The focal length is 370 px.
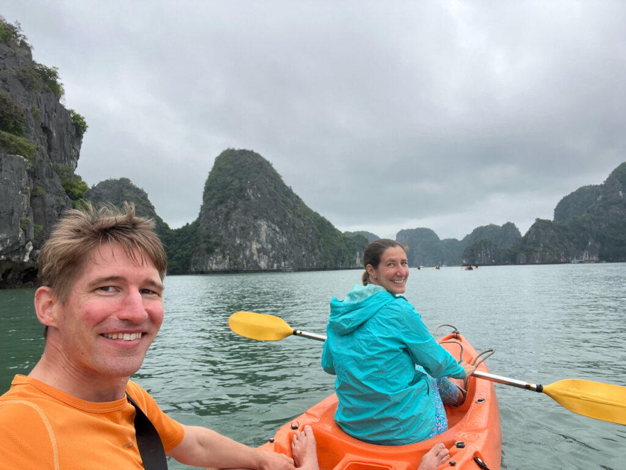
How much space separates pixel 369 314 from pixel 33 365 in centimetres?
747

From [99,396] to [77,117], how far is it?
168 ft

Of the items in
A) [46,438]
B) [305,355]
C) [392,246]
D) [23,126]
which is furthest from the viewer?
[23,126]

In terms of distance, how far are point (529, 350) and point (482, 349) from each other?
1.03m

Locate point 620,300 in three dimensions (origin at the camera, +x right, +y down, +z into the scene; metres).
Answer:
(14.52, 3.11, 17.55)

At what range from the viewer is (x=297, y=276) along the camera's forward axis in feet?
224

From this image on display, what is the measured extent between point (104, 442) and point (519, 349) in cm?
998

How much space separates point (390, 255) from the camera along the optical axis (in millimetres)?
3389

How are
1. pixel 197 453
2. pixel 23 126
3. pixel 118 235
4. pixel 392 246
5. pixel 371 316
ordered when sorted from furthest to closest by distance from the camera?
pixel 23 126, pixel 392 246, pixel 371 316, pixel 197 453, pixel 118 235

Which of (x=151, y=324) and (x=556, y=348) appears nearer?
(x=151, y=324)

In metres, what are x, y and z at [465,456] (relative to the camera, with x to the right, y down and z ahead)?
(1.12, 1.62, 2.72)

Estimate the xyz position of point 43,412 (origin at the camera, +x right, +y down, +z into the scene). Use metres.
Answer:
(-0.75, 0.49, 1.04)

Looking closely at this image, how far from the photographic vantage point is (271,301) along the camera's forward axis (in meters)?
20.2

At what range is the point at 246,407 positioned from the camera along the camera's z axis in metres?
5.38

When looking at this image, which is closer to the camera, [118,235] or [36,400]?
[36,400]

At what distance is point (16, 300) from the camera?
19703mm

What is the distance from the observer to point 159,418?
5.48 ft

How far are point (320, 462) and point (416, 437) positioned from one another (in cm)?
82

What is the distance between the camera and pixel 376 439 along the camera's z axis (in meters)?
2.85

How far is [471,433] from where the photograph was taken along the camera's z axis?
3.14m

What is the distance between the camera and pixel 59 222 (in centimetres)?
126

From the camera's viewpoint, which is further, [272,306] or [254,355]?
[272,306]

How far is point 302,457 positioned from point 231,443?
1071mm
